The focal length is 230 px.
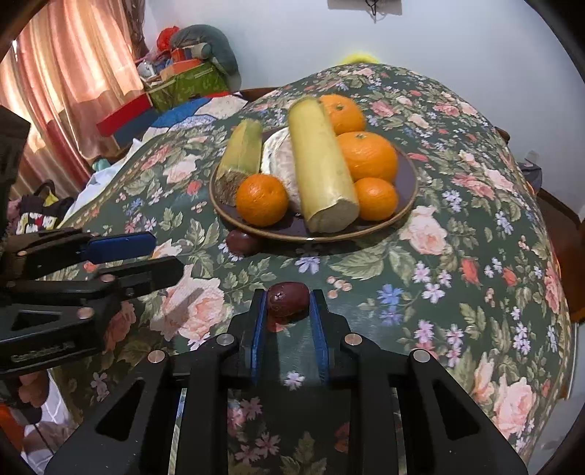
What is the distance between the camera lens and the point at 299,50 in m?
1.016

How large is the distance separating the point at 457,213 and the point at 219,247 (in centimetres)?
20.5

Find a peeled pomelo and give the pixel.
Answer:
(280, 157)

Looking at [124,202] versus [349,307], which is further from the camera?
[124,202]

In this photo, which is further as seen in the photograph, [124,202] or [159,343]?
[124,202]

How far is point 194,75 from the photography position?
108.9 centimetres

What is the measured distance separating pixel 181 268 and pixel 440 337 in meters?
0.160

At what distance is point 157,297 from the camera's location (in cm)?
14.1

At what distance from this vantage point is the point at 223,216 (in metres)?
0.163

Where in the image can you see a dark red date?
[287, 301]

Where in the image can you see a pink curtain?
[73,73]

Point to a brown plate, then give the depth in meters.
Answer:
(410, 205), 0.147 meters

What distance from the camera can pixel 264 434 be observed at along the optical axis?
8.4 centimetres

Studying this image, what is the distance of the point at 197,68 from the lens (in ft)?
3.551

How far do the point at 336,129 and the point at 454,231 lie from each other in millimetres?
141

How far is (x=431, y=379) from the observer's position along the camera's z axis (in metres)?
0.050

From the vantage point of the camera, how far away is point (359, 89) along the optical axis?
0.357 metres

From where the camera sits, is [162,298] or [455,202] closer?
[162,298]

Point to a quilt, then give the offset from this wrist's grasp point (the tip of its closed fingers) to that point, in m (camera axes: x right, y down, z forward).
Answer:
(190, 110), offset (-0.420, -0.619, 0.679)

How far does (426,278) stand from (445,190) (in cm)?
10.4

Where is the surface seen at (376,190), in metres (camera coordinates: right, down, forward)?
(0.057, -0.033, 0.134)

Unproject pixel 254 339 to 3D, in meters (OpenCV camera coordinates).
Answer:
(-0.012, 0.037, 0.080)
